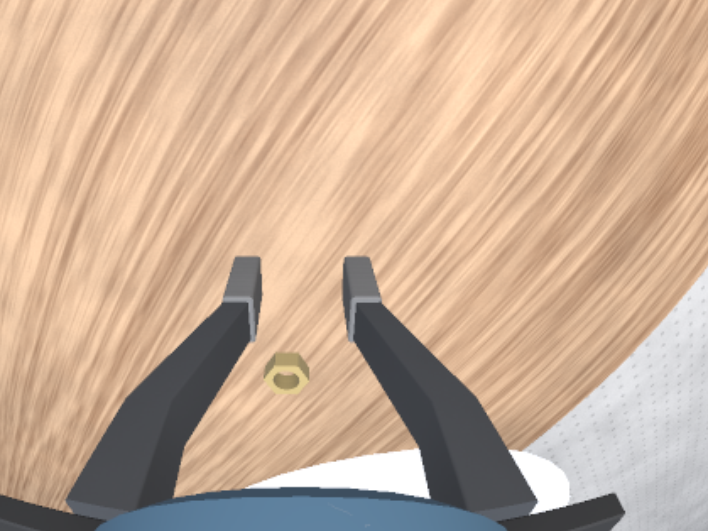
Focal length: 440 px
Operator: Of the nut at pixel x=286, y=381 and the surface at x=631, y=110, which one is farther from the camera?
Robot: The nut at pixel x=286, y=381
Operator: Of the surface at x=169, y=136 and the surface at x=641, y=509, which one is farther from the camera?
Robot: The surface at x=641, y=509
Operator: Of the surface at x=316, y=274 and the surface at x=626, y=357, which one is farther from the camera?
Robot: The surface at x=626, y=357
